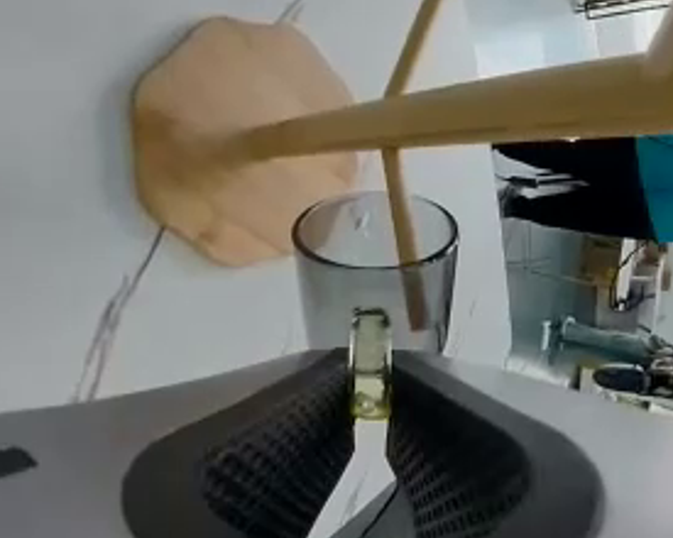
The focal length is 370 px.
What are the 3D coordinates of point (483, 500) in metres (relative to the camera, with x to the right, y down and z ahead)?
(0.030, 0.052, 0.075)

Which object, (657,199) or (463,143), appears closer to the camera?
(463,143)

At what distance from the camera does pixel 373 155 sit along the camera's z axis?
0.295 m

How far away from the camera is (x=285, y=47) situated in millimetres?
217

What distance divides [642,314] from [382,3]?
4322mm

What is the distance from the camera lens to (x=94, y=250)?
0.631 feet

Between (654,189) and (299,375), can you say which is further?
(654,189)

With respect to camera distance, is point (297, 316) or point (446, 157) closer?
point (297, 316)

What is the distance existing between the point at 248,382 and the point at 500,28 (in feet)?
7.942

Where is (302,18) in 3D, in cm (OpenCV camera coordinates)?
(-2.9, -18.1, 23.0)

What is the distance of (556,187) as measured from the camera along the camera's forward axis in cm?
160.3

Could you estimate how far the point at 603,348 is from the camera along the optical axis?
9.495 feet

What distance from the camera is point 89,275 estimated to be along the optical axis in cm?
19.4

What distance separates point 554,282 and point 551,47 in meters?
1.931

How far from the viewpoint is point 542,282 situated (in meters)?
2.652

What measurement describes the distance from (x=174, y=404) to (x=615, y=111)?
4.94 inches

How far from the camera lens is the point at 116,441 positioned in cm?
6.7

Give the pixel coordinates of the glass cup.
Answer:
[370, 270]
